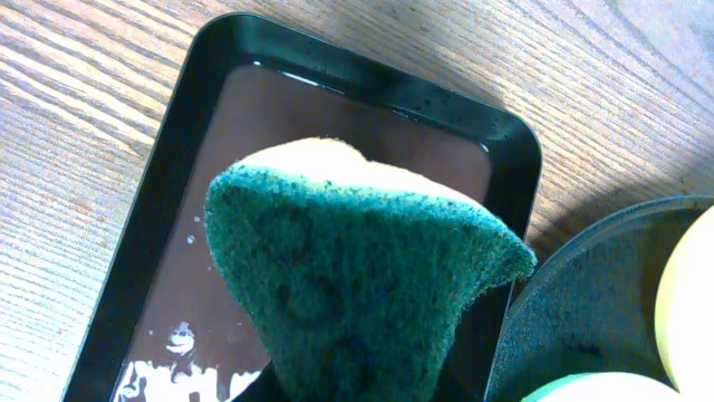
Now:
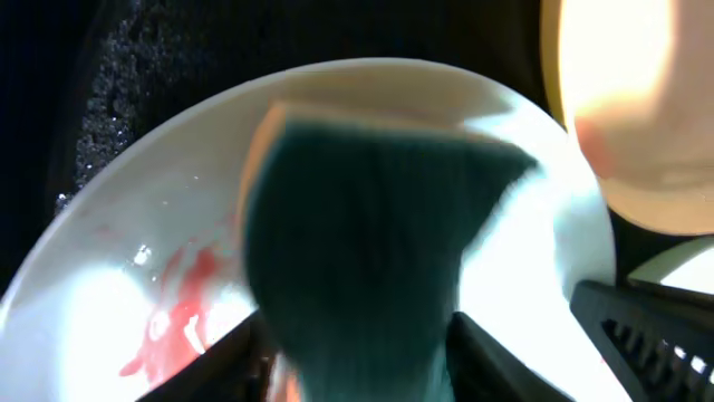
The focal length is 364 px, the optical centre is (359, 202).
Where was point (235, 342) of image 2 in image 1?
on the gripper
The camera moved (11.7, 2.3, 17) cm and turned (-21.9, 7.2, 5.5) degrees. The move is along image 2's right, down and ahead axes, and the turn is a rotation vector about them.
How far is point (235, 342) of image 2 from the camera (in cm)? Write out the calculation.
In image 1: it moves with the camera, so can't triangulate
Depth ~ 7.7 cm
